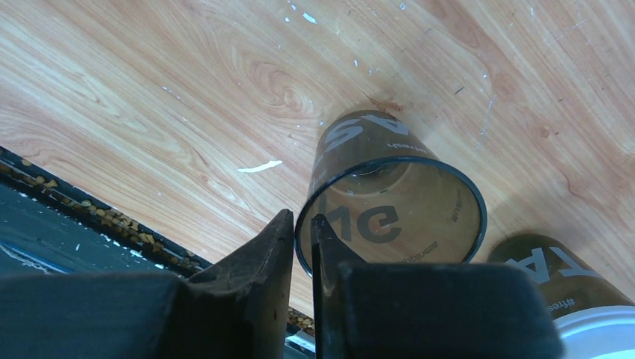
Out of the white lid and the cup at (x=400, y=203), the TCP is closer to the cup.
